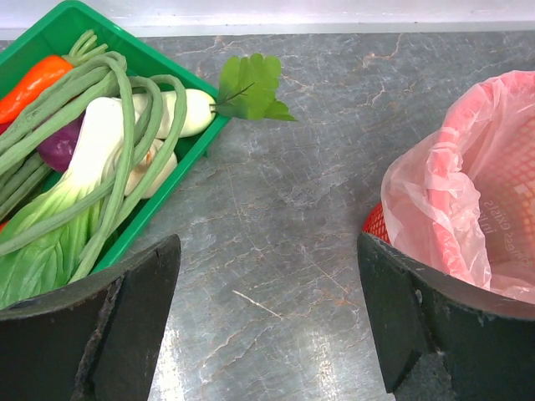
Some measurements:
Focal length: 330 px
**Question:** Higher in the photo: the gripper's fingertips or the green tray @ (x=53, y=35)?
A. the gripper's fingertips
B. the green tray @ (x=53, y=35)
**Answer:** B

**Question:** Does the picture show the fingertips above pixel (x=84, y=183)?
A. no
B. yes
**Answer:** A

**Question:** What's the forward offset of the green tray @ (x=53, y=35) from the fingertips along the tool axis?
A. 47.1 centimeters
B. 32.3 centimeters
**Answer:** B

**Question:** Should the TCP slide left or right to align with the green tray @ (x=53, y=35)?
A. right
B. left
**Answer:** B

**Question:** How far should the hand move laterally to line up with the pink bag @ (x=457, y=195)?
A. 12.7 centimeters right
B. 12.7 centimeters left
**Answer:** A

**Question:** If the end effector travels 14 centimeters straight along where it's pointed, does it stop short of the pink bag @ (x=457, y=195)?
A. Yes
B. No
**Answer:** B

